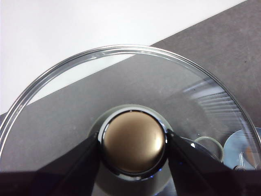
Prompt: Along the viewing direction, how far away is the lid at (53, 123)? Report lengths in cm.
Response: I'd say 66.6 cm.

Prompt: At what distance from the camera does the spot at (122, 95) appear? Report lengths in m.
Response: It's roughly 0.683 m from the lens.

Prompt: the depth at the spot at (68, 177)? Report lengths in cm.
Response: Somewhere near 7.8 cm.

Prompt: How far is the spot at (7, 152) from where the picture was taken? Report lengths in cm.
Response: The depth is 62.6 cm.

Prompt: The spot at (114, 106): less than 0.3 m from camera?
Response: no

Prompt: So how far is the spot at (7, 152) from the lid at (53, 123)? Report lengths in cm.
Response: Roughly 17.3 cm in a straight line.

